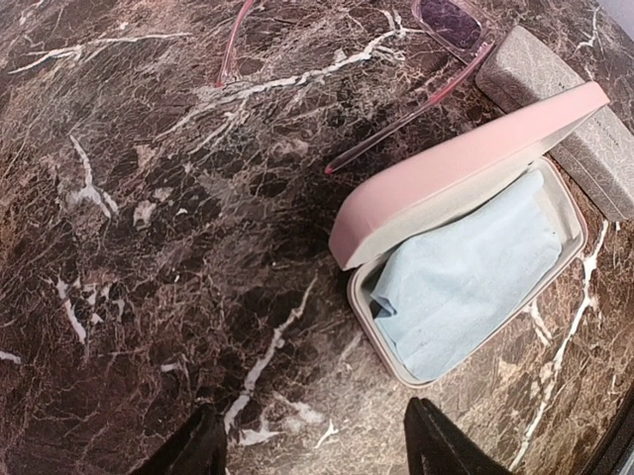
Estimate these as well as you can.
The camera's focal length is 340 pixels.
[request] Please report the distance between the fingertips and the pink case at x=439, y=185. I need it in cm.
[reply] 7.8 cm
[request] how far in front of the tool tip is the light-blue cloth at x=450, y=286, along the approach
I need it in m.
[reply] 0.079 m
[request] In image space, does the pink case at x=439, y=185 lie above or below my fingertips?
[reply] above
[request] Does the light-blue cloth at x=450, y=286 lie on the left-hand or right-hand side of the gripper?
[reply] right
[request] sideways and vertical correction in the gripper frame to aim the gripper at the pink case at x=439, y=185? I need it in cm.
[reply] right: 3.6 cm, up: 6.3 cm
